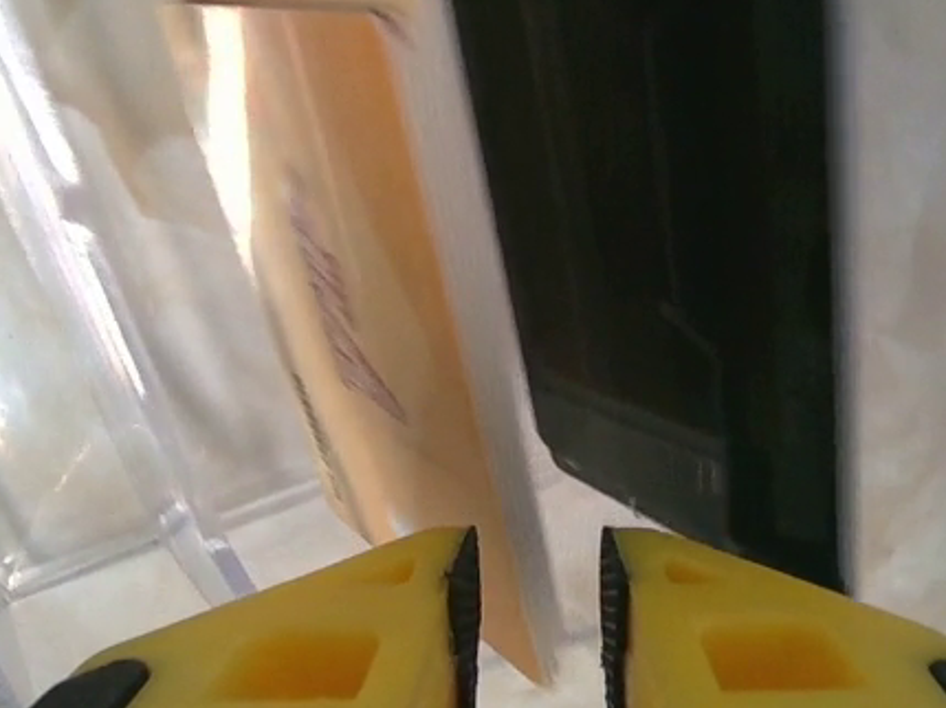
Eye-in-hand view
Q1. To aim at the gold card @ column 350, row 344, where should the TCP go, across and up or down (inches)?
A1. left: 0.9 inches, up: 0.6 inches

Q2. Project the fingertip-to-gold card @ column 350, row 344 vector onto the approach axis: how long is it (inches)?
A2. 0.9 inches

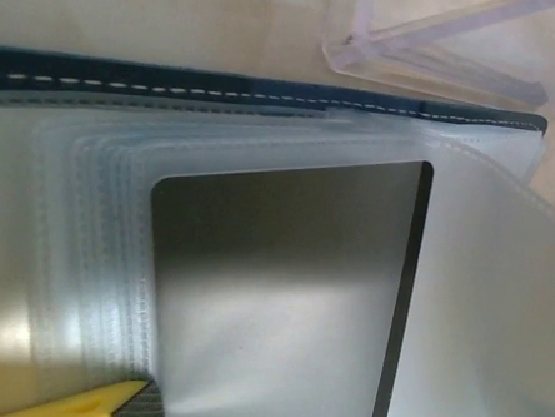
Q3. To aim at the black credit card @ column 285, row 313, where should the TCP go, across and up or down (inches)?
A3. left: 0.5 inches, up: 0.5 inches

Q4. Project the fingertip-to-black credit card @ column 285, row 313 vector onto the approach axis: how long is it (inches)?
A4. 0.6 inches

